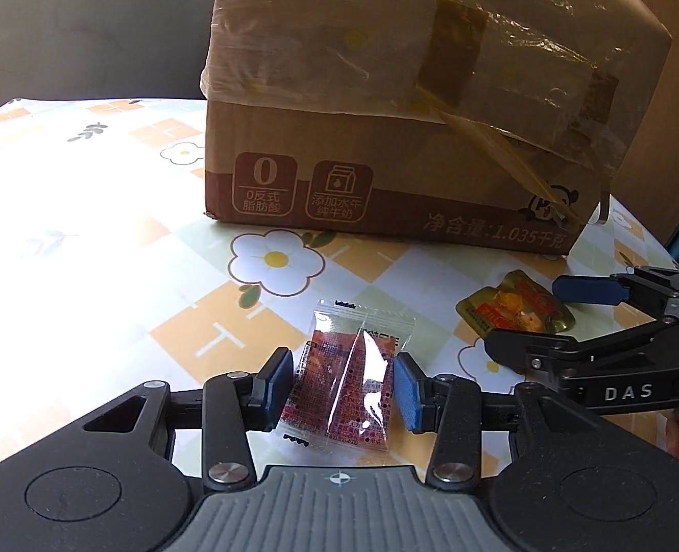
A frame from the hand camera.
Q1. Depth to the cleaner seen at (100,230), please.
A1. The camera can't see the cleaner from here.

Q2. Find the tabletop. Give the pixel, then the depth in metres.
A2. (93,211), 0.22 metres

Q3. Which one is closer to the lens, the spot at pixel (163,162) or the taped cardboard box seen at (399,140), in this image?
A3. Of the two, the spot at pixel (163,162) and the taped cardboard box seen at (399,140), the one nearest the camera is the taped cardboard box seen at (399,140).

Q4. If I'm looking through this camera, how far away is the spot at pixel (237,244)?
A4. The estimated depth of the spot at pixel (237,244) from the camera is 0.22 metres.

Q5. From this vantage point, how far off is the spot at pixel (417,393)?
A5. The image puts the spot at pixel (417,393) at a depth of 0.11 metres.

